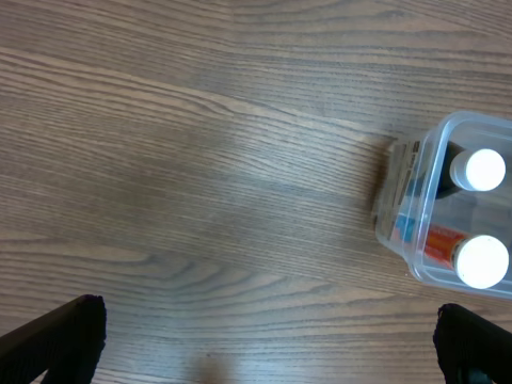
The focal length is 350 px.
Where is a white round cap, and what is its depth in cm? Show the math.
Location: (482, 255)
Opposite edges: (453, 261), (508, 261)
Apparent span = 508 - 453 = 55 px
True span ~ 3.5 cm
Distance from the camera = focal length * true span / apparent span = 350 * 3.5 / 55 = 22.3 cm
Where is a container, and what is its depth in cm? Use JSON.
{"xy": [510, 212], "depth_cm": 37.0}
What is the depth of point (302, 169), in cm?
34.0
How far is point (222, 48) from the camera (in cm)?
32.2
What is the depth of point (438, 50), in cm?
34.8
